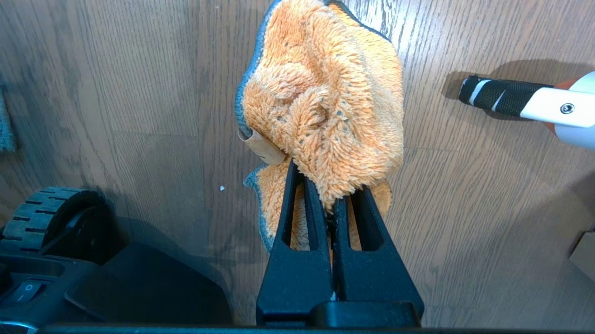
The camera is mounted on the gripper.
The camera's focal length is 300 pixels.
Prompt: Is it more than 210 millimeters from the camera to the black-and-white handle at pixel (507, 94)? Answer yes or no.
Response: yes

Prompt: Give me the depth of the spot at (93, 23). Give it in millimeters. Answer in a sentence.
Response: It's about 374 millimeters away.

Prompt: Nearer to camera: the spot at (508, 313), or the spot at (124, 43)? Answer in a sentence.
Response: It looks like the spot at (124, 43) is nearer.

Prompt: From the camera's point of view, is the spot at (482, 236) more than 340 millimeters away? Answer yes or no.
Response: yes

